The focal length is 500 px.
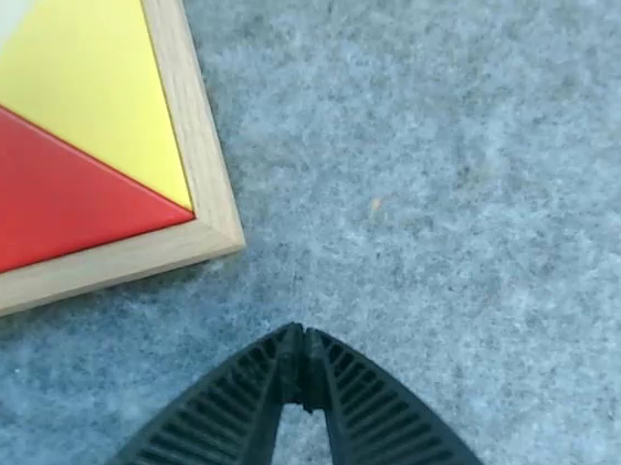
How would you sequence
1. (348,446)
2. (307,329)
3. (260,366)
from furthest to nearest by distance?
1. (307,329)
2. (260,366)
3. (348,446)

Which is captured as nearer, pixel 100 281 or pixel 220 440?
pixel 220 440

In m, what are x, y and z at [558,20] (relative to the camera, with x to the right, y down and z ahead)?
(0.074, -0.064, 0.148)

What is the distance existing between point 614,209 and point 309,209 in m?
0.09

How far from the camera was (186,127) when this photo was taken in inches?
5.47

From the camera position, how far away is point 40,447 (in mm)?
135

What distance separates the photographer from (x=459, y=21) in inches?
5.89

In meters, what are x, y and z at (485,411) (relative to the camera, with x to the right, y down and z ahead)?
(0.047, 0.048, 0.132)

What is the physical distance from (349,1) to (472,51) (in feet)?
0.13

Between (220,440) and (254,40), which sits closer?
(220,440)

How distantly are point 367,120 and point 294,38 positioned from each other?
0.03 meters

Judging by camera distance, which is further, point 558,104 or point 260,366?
point 558,104

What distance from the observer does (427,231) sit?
0.14m

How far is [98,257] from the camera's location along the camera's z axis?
13.3 centimetres

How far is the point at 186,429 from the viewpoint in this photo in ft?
0.29

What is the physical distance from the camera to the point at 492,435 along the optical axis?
13.1 cm

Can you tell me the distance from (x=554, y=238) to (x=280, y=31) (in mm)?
100

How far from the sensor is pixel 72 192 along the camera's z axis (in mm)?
135

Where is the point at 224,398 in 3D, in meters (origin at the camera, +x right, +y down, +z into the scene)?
(-0.017, 0.032, 0.097)

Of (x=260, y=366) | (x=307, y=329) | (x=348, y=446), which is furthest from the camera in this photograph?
(x=307, y=329)

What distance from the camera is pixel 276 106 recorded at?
147 millimetres

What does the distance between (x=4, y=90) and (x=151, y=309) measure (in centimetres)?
7.2
